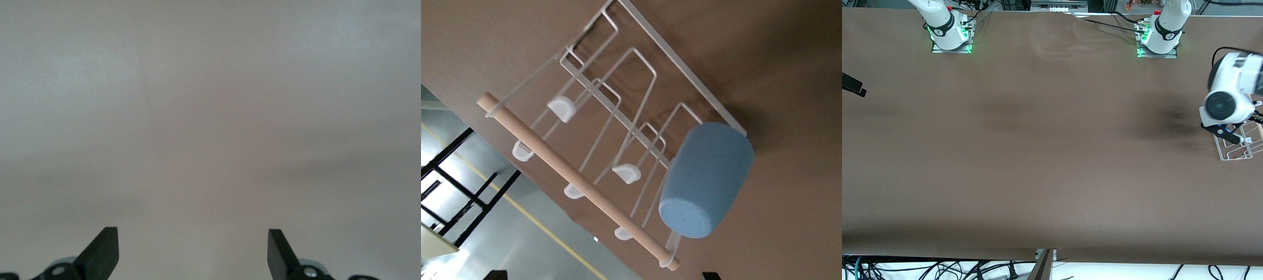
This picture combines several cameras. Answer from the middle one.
Input: Determine how far the end effector tips are from the light blue cup at x=706, y=180. In millimeters, please. Leave out the unit.
Output: 153
